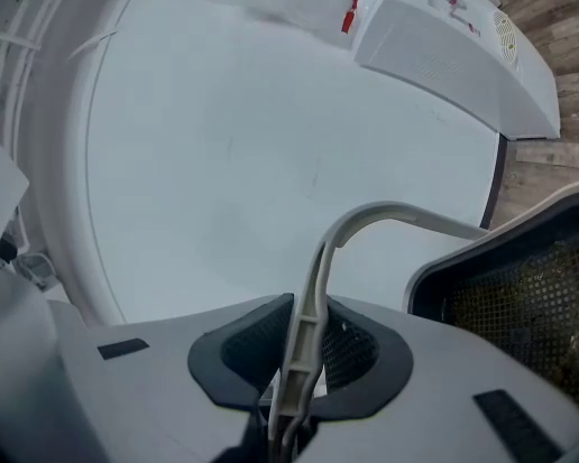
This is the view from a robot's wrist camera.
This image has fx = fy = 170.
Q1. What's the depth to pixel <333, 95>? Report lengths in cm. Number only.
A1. 39.1

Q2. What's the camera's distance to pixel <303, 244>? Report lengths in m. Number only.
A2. 0.549

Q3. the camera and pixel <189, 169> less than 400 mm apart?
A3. no

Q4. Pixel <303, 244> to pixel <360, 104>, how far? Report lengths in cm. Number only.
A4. 47.3

